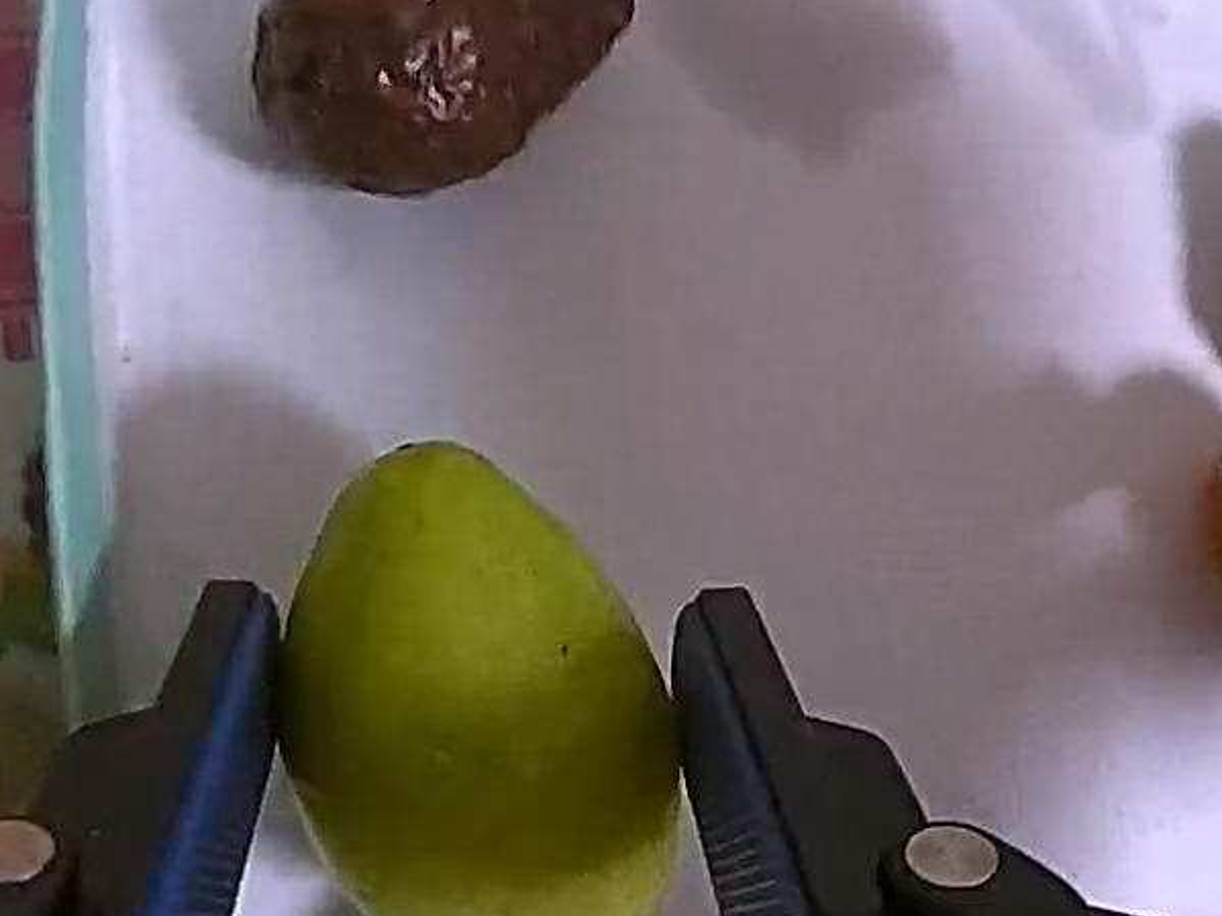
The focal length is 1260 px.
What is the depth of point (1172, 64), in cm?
22.7
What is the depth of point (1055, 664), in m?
0.170
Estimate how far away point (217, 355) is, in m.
0.153
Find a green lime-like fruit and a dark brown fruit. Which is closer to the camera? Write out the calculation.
Green lime-like fruit: pixel (480, 733), depth: about 10.1 cm
Dark brown fruit: pixel (413, 60), depth: about 14.3 cm
Comparison: 10.1 < 14.3
Closer: green lime-like fruit
